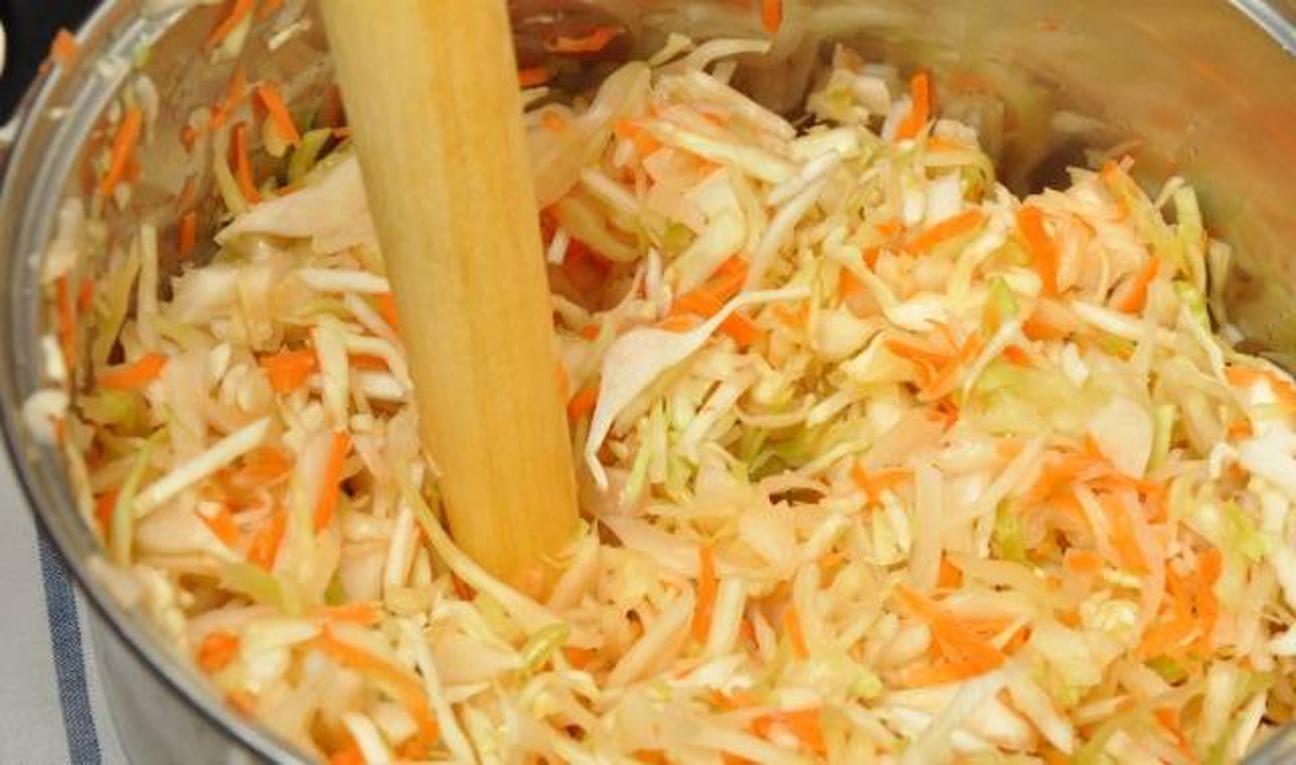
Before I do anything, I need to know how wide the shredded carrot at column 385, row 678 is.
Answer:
0.4 cm.
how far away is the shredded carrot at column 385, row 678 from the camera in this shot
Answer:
51.7 cm.
